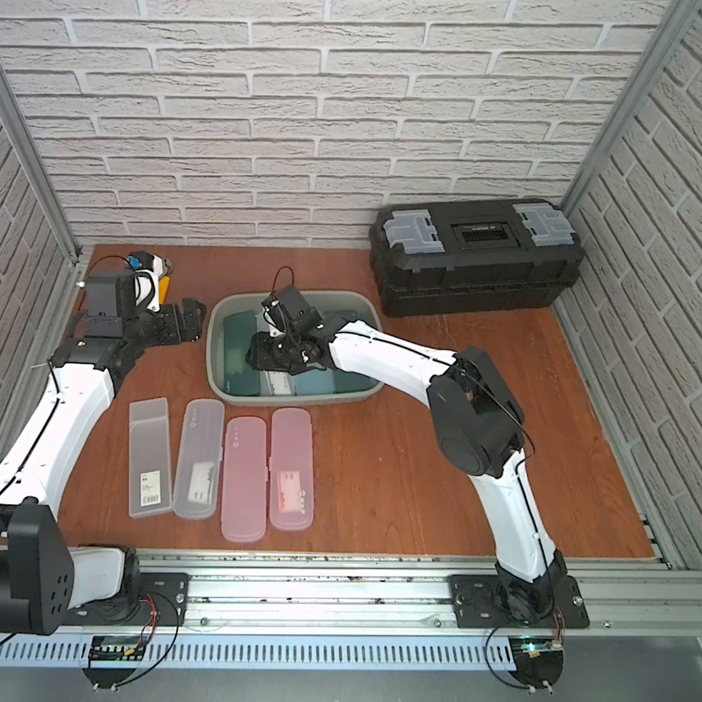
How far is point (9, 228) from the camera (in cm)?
99.7
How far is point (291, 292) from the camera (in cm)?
77.8
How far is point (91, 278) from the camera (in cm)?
63.0
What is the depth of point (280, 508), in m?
0.833
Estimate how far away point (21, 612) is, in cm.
41.3
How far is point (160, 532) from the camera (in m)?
0.825
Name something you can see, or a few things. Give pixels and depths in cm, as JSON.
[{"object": "pink pencil case", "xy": [244, 504], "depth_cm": 84.1}, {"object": "clear rounded pencil case", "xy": [199, 493], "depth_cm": 84.5}, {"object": "clear rectangular pencil case", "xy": [149, 472], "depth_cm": 86.0}, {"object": "black plastic toolbox", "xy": [436, 259], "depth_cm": 98.6}]
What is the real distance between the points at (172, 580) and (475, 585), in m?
0.475
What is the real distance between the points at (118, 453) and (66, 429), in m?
0.451
